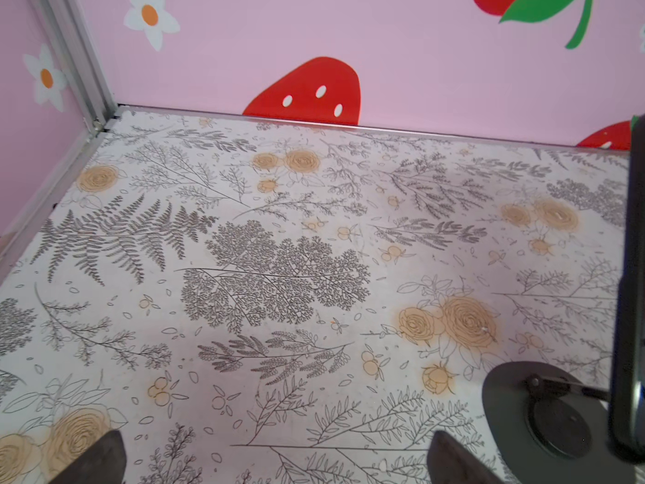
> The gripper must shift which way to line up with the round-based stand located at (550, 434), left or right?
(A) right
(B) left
(A) right
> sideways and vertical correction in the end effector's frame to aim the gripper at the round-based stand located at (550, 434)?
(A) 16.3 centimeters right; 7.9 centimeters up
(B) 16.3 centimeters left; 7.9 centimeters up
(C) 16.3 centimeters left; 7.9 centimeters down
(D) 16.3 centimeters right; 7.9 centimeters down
(D) 16.3 centimeters right; 7.9 centimeters down
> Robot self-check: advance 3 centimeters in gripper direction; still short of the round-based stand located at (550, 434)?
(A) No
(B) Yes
(B) Yes
